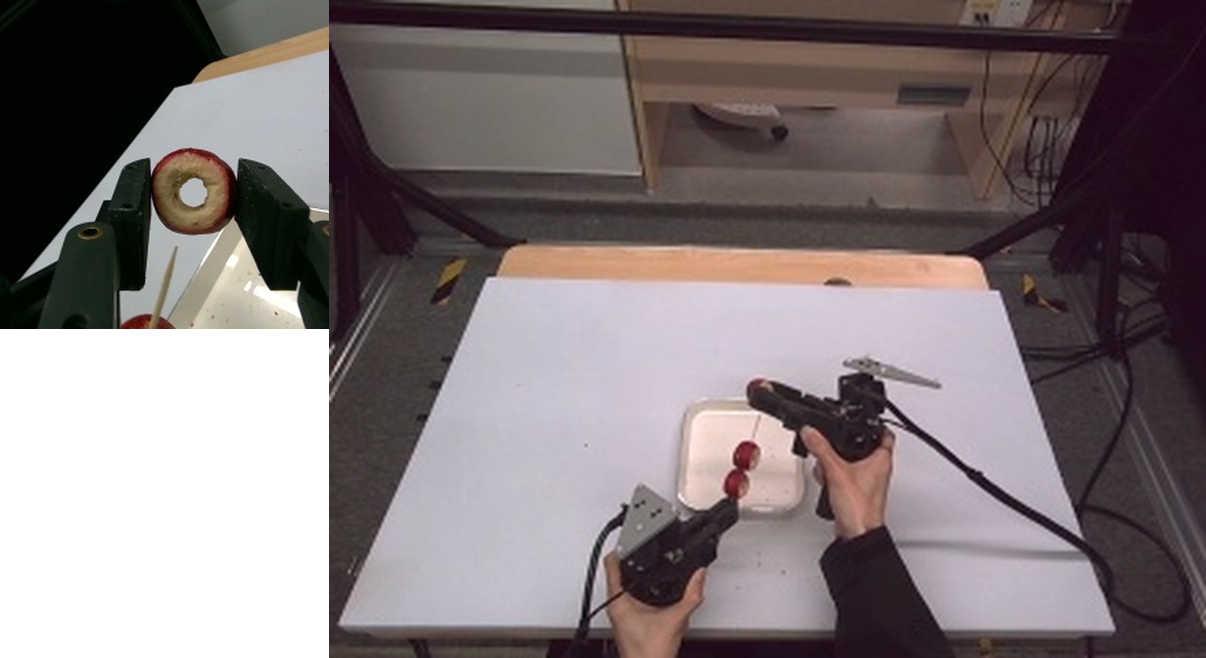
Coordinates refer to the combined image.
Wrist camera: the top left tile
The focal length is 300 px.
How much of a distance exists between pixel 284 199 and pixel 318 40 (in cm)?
42.1

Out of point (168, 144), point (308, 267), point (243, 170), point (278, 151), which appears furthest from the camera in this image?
point (168, 144)

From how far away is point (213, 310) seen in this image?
8.70 inches

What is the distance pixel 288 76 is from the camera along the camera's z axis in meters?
0.366

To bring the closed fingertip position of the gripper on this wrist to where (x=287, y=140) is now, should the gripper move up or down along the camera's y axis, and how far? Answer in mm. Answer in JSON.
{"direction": "up", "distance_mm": 30}

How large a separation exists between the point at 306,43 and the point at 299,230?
43.4cm

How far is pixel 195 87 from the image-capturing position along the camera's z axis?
547 millimetres

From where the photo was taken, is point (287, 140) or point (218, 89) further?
point (218, 89)

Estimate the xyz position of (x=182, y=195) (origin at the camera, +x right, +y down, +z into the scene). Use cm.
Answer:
(2.2, 3.6, 34.9)

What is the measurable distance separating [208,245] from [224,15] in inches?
61.07

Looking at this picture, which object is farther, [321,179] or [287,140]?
[287,140]

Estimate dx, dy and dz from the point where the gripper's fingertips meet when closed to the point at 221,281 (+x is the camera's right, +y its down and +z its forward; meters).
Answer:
(0.035, 0.086, 0.121)

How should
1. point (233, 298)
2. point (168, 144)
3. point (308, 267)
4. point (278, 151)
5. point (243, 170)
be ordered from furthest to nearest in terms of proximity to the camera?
point (168, 144)
point (278, 151)
point (233, 298)
point (243, 170)
point (308, 267)

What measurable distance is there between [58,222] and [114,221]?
4.311ft

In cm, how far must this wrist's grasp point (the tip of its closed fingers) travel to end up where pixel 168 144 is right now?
35.3

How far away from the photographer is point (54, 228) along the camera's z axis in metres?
1.275

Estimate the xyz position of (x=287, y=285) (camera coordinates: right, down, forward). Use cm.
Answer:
(3.0, 2.9, 7.1)

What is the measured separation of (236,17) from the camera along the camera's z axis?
4.961 feet

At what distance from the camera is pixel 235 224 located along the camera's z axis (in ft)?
0.817

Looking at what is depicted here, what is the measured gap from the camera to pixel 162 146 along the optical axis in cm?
47.3

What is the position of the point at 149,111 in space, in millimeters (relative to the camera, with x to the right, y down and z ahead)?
(-71, -263, 1486)

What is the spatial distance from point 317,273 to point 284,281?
0.014 metres

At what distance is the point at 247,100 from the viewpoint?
1.289 feet

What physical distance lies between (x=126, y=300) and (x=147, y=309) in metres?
0.033

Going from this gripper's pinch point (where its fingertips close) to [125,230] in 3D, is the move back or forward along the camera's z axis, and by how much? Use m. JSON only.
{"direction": "back", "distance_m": 0.043}

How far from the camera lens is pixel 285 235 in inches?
2.71
